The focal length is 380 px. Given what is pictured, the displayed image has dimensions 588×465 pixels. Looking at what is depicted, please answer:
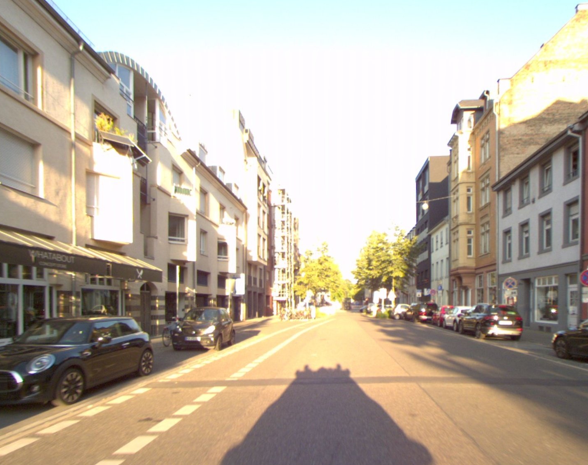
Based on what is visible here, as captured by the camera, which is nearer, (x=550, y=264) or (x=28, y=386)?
(x=28, y=386)

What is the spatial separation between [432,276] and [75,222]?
132 feet

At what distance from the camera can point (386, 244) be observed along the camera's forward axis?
4165cm

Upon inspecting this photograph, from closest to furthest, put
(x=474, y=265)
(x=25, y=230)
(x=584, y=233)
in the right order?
(x=25, y=230), (x=584, y=233), (x=474, y=265)

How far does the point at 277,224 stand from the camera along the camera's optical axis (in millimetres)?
50438

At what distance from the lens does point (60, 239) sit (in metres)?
13.0

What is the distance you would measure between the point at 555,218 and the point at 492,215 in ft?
27.4

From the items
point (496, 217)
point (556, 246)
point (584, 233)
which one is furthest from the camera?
point (496, 217)

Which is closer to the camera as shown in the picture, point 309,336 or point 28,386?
point 28,386

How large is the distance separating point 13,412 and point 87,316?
497 inches

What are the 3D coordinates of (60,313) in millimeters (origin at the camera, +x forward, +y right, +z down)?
(12517, -7599, 2689)

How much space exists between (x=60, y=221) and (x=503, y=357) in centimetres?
1483

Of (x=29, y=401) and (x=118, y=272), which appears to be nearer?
(x=29, y=401)

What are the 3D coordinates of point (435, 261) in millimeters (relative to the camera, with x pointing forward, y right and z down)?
(43696, 16895, 3424)

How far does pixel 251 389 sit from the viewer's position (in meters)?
7.23

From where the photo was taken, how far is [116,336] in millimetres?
8567

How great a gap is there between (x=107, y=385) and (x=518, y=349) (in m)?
13.6

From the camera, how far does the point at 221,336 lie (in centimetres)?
1331

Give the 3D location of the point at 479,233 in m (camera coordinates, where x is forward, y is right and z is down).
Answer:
(29.74, 14.87, 0.10)

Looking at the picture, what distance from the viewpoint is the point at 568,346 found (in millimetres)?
9849

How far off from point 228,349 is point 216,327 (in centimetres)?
153

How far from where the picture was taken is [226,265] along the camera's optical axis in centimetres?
2885

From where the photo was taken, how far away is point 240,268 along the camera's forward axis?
3400 centimetres
